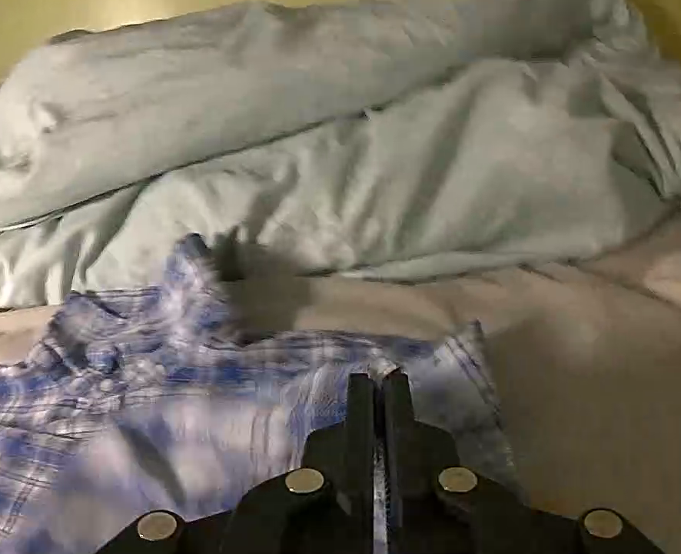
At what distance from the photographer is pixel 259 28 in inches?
16.98

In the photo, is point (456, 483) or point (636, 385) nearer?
point (456, 483)

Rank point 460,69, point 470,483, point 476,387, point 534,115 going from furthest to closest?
point 460,69, point 534,115, point 476,387, point 470,483

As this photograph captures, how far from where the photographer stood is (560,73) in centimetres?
42.0

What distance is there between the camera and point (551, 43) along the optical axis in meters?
0.521

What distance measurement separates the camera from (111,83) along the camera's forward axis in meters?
0.419

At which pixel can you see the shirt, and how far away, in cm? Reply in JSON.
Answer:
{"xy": [26, 445], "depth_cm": 27.4}

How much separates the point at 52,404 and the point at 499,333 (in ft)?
1.145

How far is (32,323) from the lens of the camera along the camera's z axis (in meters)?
0.406

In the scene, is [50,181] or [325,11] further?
[325,11]

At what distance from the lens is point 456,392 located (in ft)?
0.841

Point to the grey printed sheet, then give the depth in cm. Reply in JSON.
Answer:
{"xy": [641, 406], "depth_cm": 24.2}

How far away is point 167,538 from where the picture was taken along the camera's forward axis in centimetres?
6.3

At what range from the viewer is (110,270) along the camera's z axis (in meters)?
0.420

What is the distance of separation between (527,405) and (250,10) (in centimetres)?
49.2

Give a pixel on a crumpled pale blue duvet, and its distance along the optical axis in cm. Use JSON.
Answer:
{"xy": [295, 152], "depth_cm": 41.1}

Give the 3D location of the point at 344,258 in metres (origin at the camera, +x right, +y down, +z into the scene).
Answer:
(0.004, -0.015, 0.400)

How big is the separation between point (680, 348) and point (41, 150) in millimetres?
583

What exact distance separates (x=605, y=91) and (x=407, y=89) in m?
0.222

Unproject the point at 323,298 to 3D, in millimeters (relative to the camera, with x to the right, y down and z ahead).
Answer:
(-14, 18, 379)
